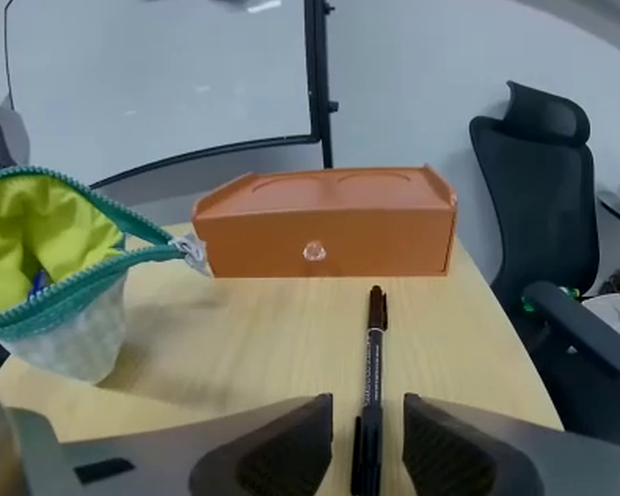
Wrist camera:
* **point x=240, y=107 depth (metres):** 0.491
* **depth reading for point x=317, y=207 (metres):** 0.199
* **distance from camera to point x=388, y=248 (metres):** 0.195
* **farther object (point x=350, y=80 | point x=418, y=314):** point x=350, y=80
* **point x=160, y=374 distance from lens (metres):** 0.157
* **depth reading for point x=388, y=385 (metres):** 0.118
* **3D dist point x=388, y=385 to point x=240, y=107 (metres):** 0.568
